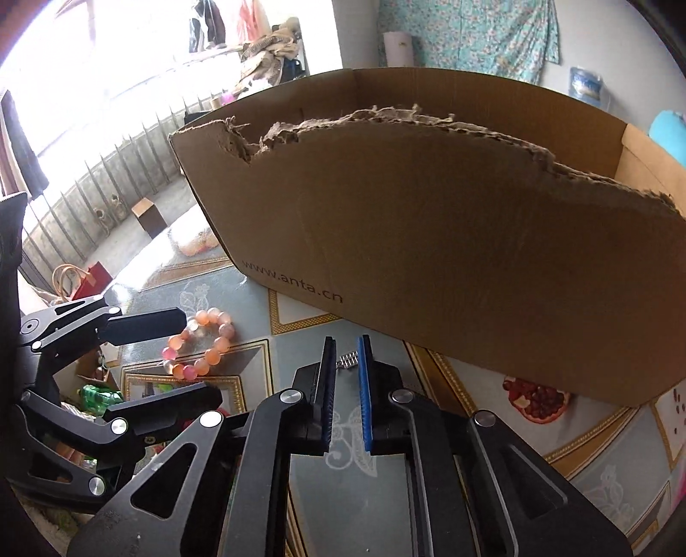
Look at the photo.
> Locate the torn brown cardboard box and estimate the distance from the camera (cm). It may not be in the frame, in which case answer "None".
(429, 223), 7 cm
> Estimate the distance that separates the point at (367, 254) and the point at (340, 447). No need to be exact.
~8 cm
